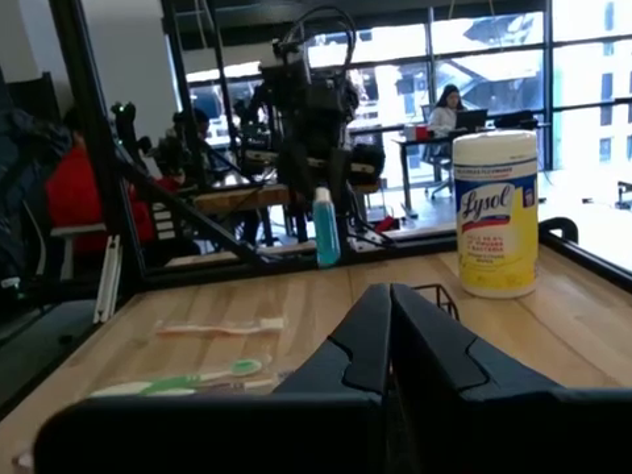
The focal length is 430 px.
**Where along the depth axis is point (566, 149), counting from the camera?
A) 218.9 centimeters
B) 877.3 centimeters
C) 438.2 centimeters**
C

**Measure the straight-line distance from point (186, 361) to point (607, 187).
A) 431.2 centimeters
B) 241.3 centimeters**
A

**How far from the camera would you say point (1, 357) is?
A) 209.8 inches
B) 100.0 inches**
B

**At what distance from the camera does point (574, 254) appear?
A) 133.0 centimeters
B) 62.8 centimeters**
B

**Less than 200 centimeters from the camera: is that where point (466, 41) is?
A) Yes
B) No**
B

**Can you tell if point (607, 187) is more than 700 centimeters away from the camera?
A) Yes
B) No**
B

